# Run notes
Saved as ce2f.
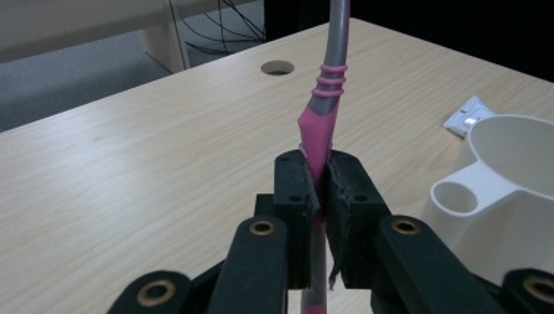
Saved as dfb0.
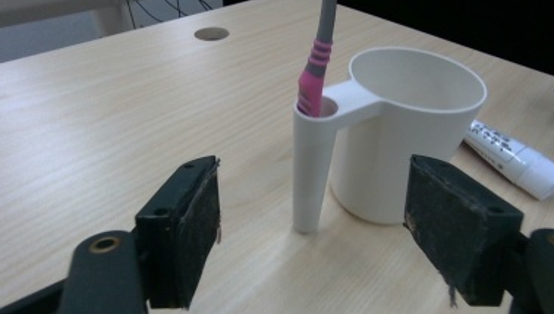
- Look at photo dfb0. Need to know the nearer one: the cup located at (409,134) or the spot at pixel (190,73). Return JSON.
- {"result": "cup located at (409,134)"}
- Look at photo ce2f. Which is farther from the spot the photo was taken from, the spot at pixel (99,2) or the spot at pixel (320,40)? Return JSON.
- {"result": "spot at pixel (99,2)"}
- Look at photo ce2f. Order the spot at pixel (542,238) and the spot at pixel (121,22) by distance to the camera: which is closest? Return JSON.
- {"result": "spot at pixel (542,238)"}
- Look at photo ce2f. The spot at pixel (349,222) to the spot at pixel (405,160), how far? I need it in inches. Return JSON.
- {"result_in": 10.1}
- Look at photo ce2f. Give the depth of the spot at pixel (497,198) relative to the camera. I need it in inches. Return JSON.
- {"result_in": 5.6}
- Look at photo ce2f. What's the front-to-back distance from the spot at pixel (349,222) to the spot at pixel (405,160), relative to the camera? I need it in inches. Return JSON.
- {"result_in": 9.1}
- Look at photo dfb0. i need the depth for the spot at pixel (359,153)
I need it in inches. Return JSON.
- {"result_in": 7.2}
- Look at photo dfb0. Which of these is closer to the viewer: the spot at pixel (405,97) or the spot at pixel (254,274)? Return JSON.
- {"result": "spot at pixel (254,274)"}
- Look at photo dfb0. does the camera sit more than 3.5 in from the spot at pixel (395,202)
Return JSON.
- {"result": true}
